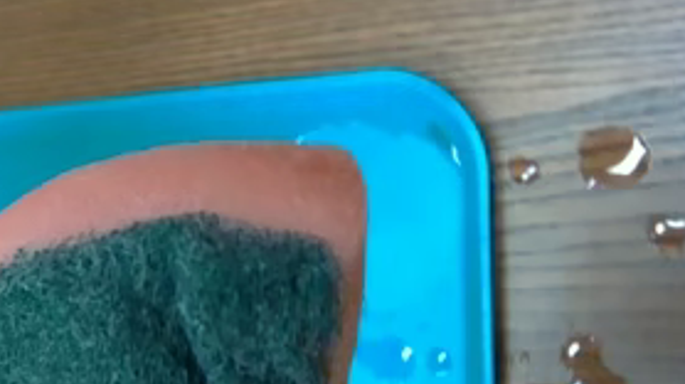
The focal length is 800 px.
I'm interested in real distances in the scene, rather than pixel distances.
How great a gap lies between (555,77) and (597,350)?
11.1 centimetres

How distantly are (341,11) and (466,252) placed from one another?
0.124 metres

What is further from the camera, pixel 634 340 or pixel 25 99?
pixel 25 99

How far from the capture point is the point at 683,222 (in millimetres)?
329

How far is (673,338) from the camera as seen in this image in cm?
32.9

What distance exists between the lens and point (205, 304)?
0.087 m

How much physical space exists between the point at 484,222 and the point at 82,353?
271mm

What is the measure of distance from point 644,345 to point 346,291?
0.874 feet

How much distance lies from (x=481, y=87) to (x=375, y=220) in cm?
7.2

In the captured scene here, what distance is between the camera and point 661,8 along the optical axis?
0.333 metres

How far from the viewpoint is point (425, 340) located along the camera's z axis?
360 millimetres

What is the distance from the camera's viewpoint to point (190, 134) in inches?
15.98

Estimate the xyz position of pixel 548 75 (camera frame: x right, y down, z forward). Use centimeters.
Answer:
(8.1, -4.7, 34.7)

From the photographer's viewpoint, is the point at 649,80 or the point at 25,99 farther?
the point at 25,99

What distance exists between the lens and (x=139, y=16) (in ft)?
1.379

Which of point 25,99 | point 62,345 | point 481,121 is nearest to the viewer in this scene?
point 62,345

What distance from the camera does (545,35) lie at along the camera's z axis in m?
0.347

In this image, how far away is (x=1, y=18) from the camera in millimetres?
457

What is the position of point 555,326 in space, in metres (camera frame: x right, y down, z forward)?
(0.084, 0.055, 0.344)

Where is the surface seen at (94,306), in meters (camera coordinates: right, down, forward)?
(-0.027, 0.013, 0.085)

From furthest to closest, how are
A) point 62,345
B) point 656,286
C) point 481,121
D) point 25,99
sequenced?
point 25,99 > point 481,121 > point 656,286 > point 62,345

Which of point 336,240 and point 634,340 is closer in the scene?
point 336,240
